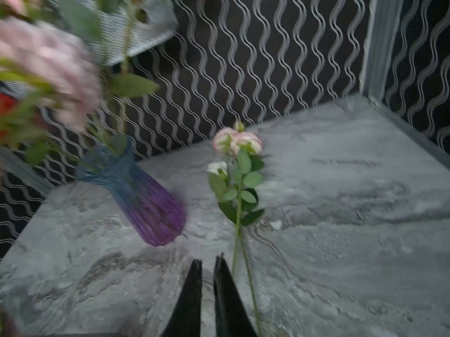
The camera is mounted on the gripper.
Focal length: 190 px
If the purple-blue vase is to end up where the leaf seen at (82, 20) is now, must it go left or right in the camera view? Left.
To spot the leaf near the beginning of an edge-to-edge sweep of the photo, should the sweep begin at the right or left edge? Left.
If every pixel's x were replaced by width minus x, which side would the purple-blue vase land on, right or left? Right.
If objects were handed over in order from the top of the image to the bottom, which of the purple-blue vase or the leaf would be handed over first? The leaf.
If the leaf and the purple-blue vase were towed in a line straight toward the camera, would the purple-blue vase be in front? No.
